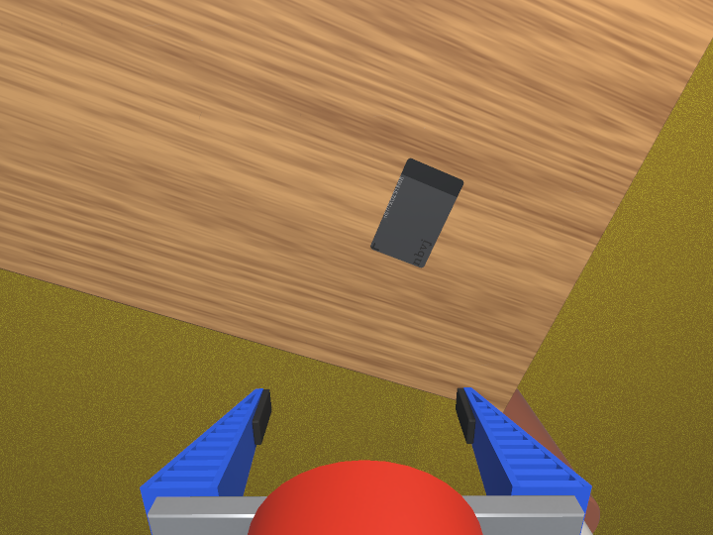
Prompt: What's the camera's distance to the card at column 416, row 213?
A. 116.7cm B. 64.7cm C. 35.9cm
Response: C

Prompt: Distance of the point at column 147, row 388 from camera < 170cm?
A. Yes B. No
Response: A

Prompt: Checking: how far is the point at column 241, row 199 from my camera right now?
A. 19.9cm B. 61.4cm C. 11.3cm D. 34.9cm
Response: D

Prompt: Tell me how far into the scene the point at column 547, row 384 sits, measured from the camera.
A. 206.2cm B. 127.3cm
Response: B

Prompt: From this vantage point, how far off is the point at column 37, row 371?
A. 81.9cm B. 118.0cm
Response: B

